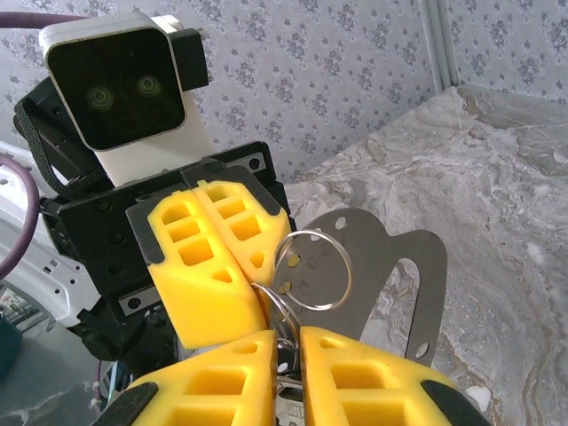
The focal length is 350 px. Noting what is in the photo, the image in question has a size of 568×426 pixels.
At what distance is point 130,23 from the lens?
126mm

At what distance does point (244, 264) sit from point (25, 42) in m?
0.67

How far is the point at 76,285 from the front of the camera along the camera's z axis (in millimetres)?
405

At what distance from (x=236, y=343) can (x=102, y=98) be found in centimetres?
10.6

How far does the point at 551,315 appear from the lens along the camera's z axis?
33.5 centimetres

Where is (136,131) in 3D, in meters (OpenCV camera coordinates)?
(-0.062, -0.034, 0.145)

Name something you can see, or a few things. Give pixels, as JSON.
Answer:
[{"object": "thin round silver-grey wire keyring", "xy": [349, 271]}]

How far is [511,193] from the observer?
1.537 ft

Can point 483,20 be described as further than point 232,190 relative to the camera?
Yes

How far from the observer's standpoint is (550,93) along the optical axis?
0.60 m

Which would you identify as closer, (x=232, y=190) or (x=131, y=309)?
(x=232, y=190)

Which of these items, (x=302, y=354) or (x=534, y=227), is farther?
(x=534, y=227)

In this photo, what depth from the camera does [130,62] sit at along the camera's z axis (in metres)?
0.13

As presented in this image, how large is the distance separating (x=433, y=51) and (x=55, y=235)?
811 millimetres

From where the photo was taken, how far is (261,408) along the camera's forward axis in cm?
5.8

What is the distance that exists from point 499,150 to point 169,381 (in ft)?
2.01

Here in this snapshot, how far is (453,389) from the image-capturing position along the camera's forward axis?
0.200 ft

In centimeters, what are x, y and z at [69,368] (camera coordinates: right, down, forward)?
(-37.0, 26.7, 58.8)
